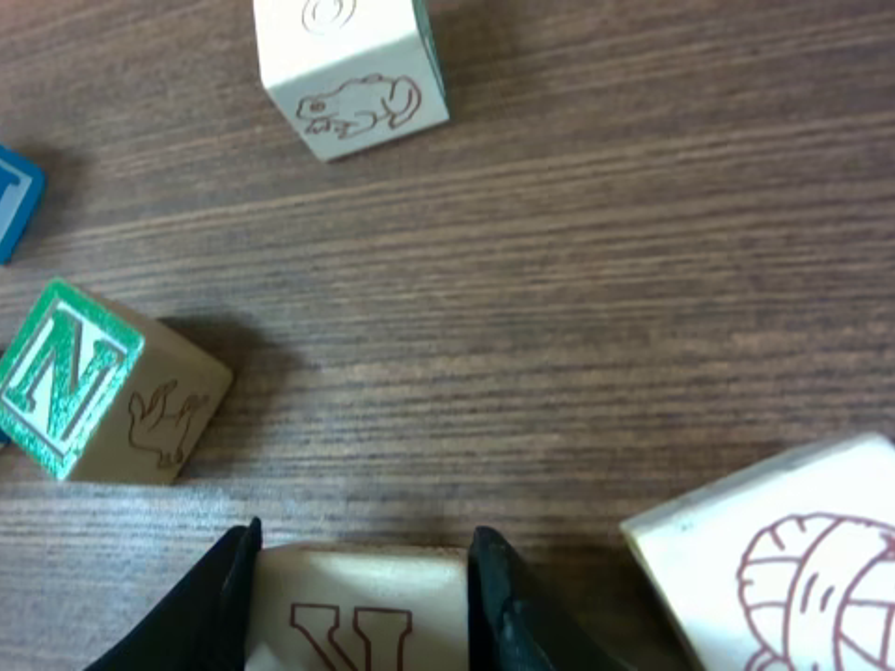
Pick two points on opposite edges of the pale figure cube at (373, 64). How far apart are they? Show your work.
Actual size ≈ 3.2 cm
Edges: (263, 85), (435, 53)
Size in pixels = √((435 − 263)² + (85 − 53)²) = 175 px
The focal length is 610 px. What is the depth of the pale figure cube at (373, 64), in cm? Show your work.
Distance from the camera = focal length × actual size ÷ size in pixels = 610 × 3.2 ÷ 175 = 11.2 cm
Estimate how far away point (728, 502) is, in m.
0.07
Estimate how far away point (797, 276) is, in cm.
10.1
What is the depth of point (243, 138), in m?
0.15
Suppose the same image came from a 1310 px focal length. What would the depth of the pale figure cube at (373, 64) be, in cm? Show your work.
Distance from the camera = focal length × actual size ÷ size in pixels = 1310 × 3.2 ÷ 175 = 24.0 cm
